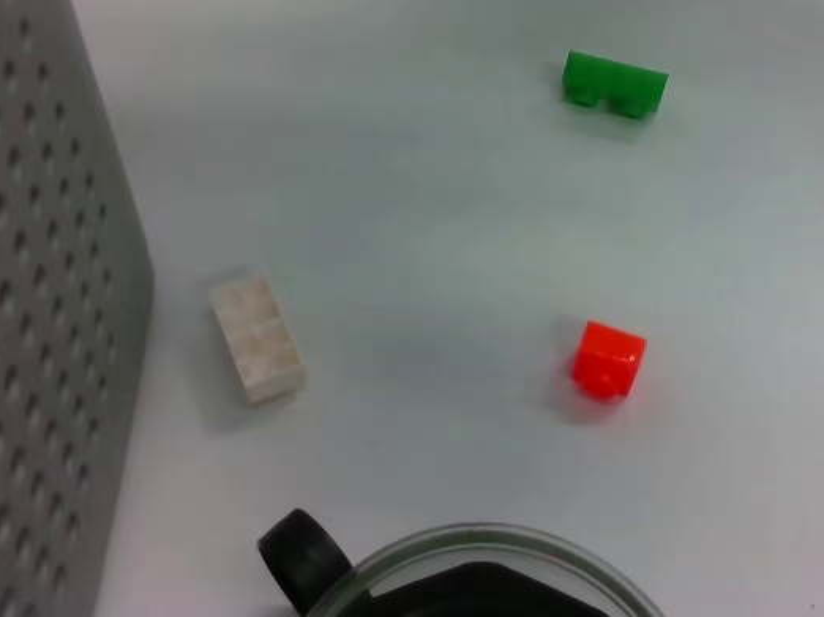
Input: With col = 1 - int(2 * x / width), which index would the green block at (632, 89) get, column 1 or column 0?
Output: Column 0.
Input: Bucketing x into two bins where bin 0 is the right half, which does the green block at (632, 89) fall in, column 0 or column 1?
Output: Column 0.
